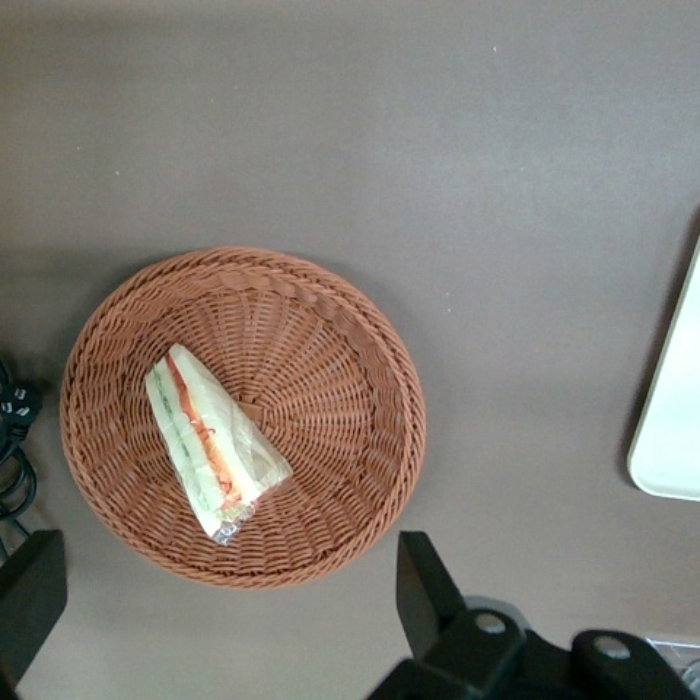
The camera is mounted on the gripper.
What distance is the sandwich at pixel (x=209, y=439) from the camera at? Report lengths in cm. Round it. 41 centimeters.
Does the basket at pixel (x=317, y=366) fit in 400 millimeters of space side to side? Yes.
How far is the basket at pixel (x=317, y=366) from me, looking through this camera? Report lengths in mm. 480 millimeters.
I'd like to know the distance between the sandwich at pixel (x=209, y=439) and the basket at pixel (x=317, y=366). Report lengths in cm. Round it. 12 centimeters.
